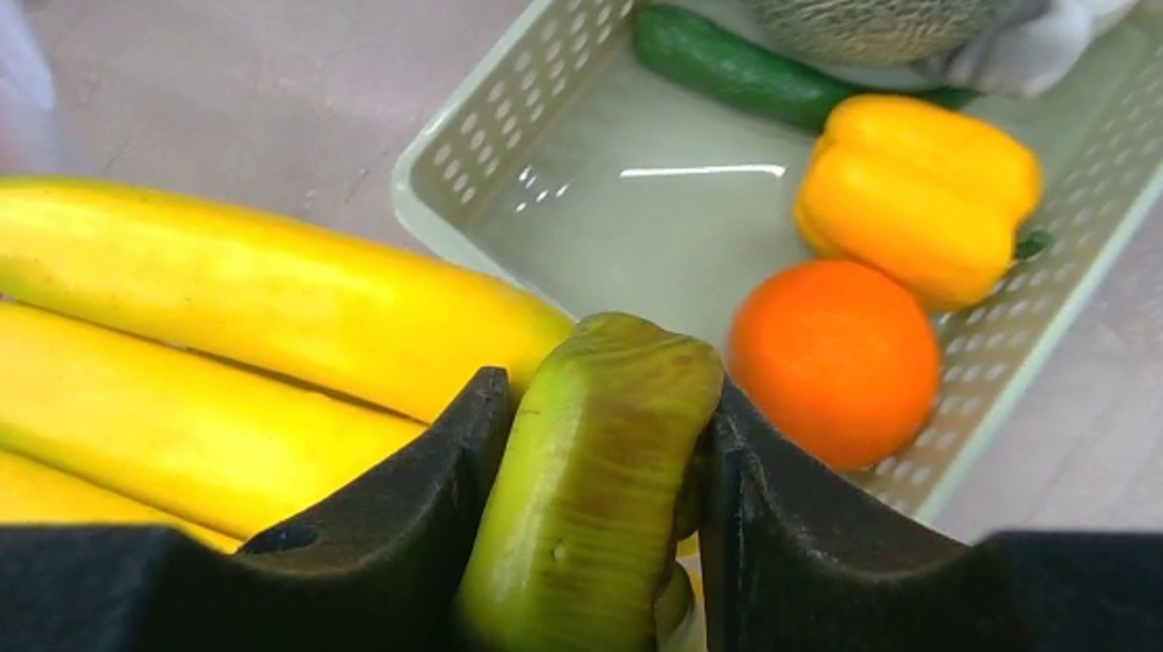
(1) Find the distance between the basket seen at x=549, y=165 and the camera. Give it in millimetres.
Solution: Roughly 356 mm
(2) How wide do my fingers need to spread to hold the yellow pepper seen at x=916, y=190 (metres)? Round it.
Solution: Roughly 0.08 m
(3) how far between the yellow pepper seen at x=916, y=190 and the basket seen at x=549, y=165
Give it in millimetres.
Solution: Roughly 151 mm
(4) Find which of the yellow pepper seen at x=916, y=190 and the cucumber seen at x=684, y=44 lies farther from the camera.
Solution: The cucumber
